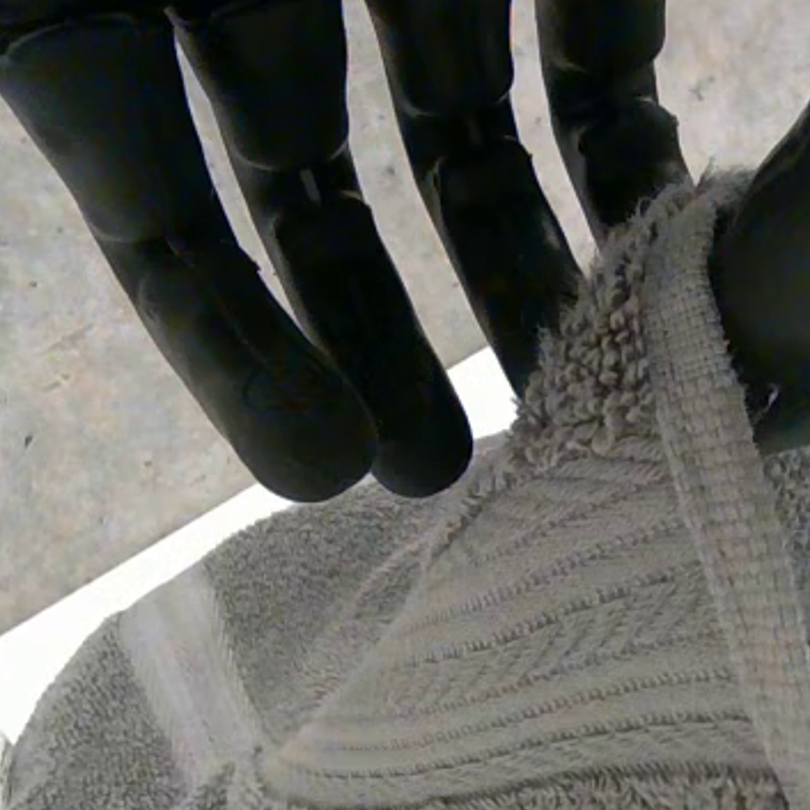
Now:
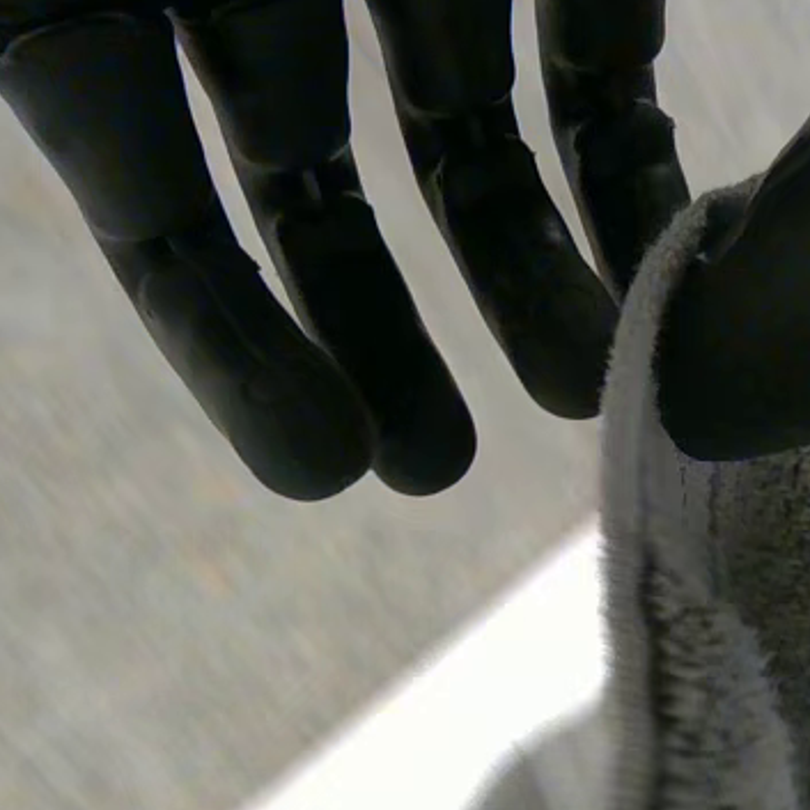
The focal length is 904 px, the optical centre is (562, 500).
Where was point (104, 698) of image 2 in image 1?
out of view
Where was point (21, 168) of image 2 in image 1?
out of view
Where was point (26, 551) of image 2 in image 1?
out of view
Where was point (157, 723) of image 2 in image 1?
out of view
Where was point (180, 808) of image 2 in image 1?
out of view
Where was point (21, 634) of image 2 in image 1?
out of view
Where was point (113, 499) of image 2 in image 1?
out of view
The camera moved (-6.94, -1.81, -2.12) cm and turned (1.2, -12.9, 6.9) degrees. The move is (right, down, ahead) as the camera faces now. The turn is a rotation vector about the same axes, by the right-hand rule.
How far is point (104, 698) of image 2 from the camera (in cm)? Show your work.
Match in image 1: out of view, so can't triangulate
Depth by eye ≈ 59.8 cm
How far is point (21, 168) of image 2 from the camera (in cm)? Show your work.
Match in image 1: out of view, so can't triangulate
Depth by eye ≈ 55.1 cm
